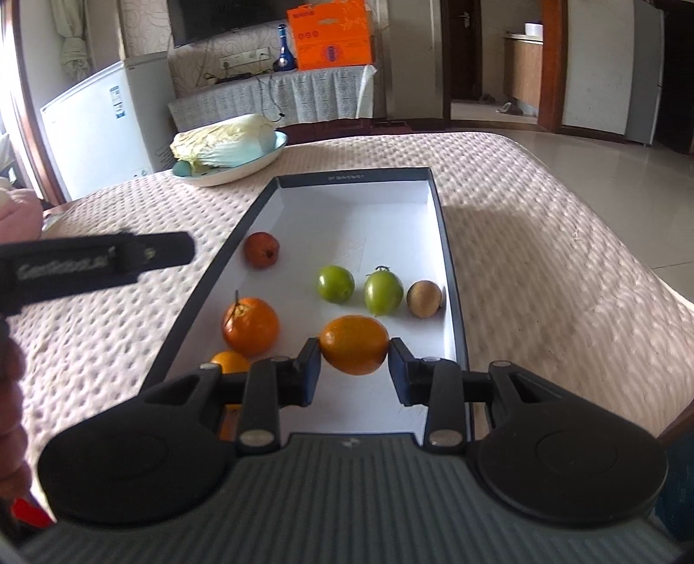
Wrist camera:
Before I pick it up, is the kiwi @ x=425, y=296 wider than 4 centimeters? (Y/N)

N

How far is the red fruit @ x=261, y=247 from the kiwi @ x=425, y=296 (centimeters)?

Roughly 14.2 centimeters in a straight line.

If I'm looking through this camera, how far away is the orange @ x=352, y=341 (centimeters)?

The orange @ x=352, y=341 sits about 12.1 centimeters away.

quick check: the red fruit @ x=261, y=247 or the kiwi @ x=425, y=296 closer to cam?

The kiwi is nearer the lens.

